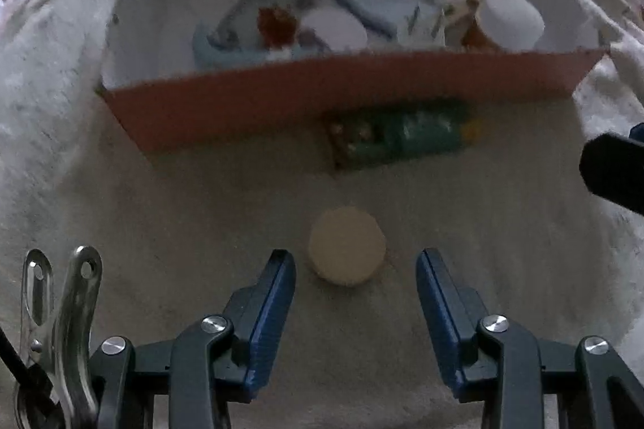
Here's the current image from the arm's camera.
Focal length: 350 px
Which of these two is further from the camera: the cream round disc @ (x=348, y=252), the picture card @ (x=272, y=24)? picture card
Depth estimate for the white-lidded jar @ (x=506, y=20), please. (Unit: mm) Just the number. 172
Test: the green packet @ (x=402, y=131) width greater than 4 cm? no
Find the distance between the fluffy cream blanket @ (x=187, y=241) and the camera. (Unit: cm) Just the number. 13.2
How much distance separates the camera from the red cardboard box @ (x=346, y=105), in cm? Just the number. 15.5
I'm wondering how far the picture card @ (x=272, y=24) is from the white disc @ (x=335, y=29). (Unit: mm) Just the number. 34
